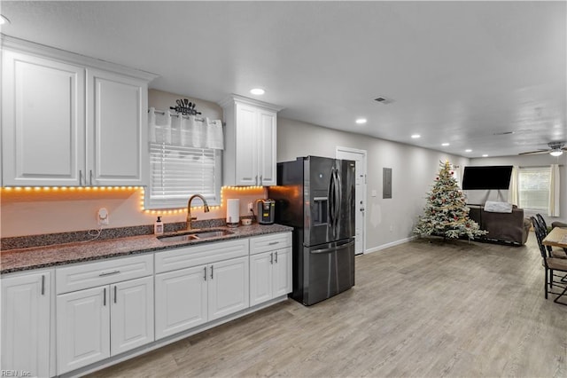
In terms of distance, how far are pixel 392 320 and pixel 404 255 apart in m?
2.93

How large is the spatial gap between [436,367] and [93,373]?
2717 mm

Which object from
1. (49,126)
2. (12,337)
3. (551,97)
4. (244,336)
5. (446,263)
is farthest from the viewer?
(446,263)

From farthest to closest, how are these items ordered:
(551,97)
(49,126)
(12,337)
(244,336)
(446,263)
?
1. (446,263)
2. (551,97)
3. (244,336)
4. (49,126)
5. (12,337)

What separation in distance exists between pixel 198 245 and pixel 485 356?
8.97 ft

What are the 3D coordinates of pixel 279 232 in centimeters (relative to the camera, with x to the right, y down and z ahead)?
(-5, 53, 316)

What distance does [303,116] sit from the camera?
4.06 meters

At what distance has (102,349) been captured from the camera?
2.03 m

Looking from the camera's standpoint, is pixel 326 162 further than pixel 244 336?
Yes

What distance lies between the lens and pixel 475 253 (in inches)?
223

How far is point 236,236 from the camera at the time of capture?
2.79 m

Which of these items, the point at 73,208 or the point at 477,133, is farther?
the point at 477,133

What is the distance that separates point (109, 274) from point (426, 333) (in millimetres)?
2956

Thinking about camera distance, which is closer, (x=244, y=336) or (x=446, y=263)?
(x=244, y=336)

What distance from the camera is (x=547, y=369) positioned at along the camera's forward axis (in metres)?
2.09

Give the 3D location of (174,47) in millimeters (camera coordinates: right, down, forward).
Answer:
(-857, -1107, 2047)

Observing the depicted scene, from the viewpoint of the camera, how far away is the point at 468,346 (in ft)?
7.86

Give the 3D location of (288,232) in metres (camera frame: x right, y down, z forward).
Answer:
(0.06, 0.54, 3.26)

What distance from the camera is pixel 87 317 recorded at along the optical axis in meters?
1.97

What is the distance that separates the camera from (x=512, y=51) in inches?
80.9

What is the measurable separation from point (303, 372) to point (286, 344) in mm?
380

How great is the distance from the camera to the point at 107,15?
65.2 inches

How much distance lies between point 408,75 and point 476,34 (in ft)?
2.36
